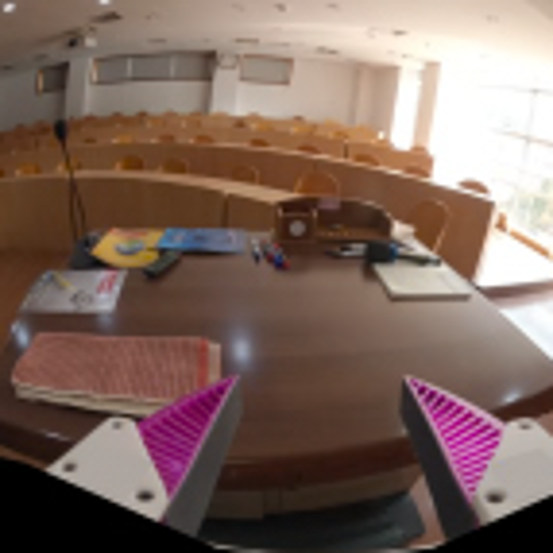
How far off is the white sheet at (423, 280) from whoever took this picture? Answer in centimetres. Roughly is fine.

92cm

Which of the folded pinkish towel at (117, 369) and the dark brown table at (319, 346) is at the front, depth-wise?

the folded pinkish towel

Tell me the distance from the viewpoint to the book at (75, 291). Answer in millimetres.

738mm

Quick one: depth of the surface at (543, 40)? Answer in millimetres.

1657mm

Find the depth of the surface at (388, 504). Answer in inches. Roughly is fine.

40in

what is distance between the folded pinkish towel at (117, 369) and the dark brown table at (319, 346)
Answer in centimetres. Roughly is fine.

38cm

